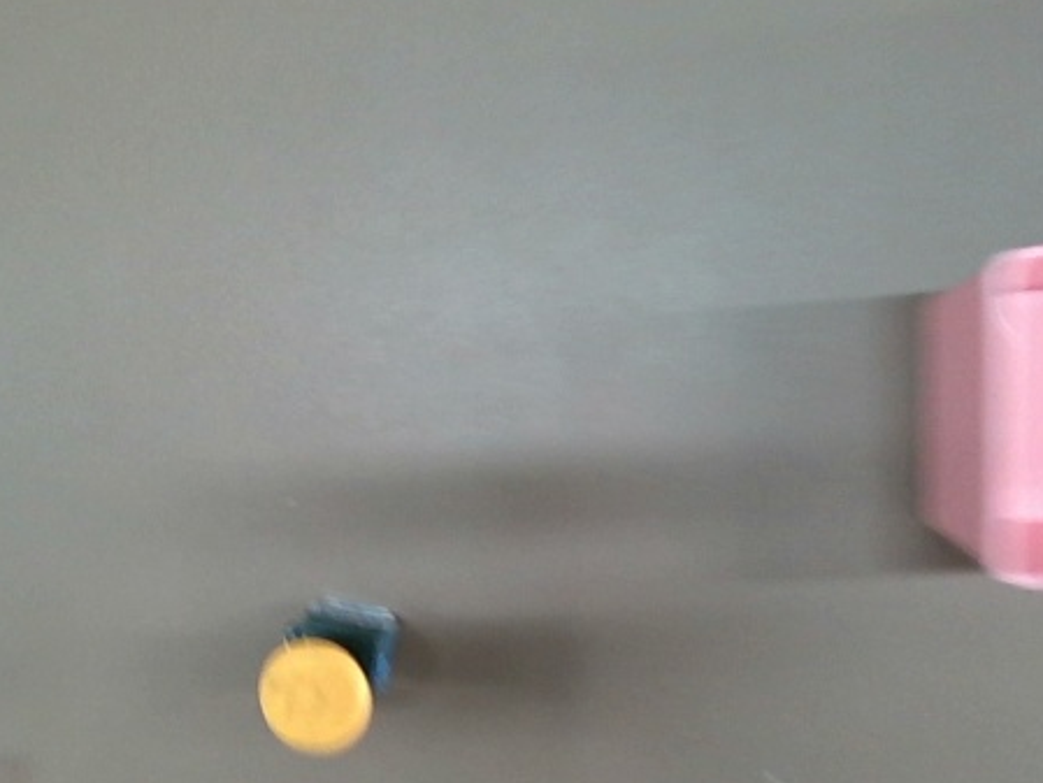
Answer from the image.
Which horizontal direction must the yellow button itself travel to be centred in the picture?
right
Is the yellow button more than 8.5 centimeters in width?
no
